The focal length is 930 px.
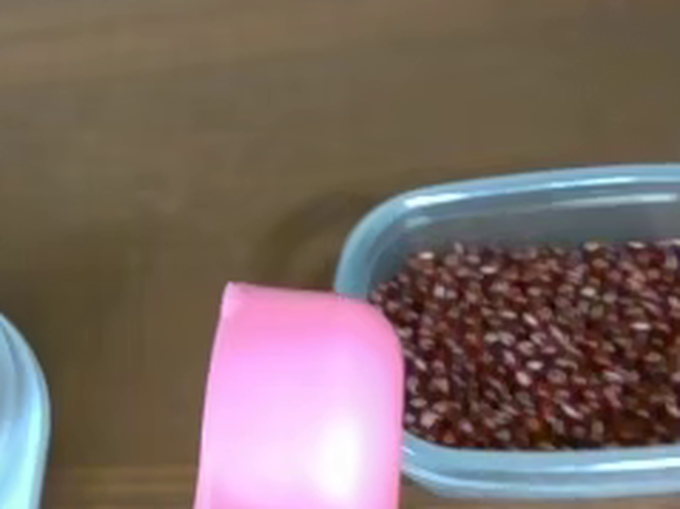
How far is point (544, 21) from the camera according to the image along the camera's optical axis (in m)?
0.511

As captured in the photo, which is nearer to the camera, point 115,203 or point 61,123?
point 115,203

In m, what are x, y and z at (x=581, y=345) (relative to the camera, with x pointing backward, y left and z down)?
(-0.349, -0.086, 0.034)

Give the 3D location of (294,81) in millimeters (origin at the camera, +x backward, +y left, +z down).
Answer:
(-499, 26, -91)

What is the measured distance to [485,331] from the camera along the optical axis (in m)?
0.347

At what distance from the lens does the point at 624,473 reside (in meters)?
0.293

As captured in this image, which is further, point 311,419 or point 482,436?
point 482,436

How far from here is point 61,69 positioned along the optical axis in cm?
51.7

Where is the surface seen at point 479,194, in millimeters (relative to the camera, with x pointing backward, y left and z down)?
(-354, -50, -21)

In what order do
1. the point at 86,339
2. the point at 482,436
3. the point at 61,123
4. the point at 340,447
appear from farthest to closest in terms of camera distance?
the point at 61,123
the point at 86,339
the point at 482,436
the point at 340,447

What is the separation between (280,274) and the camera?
428 millimetres

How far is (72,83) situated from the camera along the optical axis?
509mm

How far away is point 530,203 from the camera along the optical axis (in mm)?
358

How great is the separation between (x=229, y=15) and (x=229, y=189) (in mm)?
126

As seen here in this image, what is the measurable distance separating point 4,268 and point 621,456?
29.5 cm

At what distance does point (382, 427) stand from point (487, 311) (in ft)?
0.816

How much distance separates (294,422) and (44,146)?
1.362ft

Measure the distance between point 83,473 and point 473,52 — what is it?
0.955 feet

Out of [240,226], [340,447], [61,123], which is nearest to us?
[340,447]

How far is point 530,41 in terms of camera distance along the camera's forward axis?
0.503 meters

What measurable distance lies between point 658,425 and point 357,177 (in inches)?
7.42

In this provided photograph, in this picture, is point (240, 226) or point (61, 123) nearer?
point (240, 226)

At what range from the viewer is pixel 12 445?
0.353 metres
